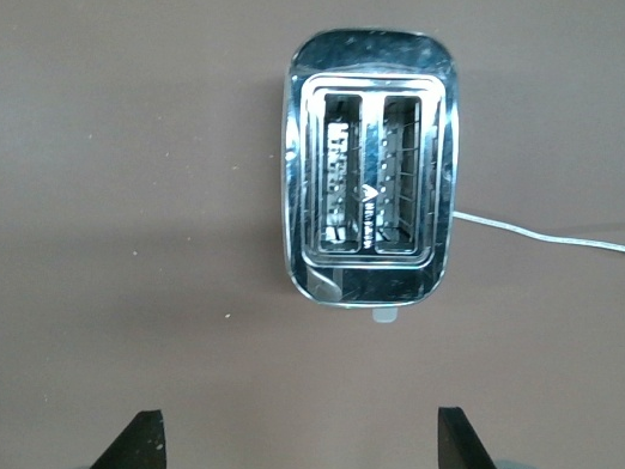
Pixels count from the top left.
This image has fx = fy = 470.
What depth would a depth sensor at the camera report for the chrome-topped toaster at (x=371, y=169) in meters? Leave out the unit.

0.409

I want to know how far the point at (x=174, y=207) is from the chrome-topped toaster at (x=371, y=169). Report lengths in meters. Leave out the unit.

0.297

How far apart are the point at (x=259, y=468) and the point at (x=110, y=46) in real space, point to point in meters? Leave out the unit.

0.594

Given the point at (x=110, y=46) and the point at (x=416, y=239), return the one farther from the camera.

point at (x=110, y=46)

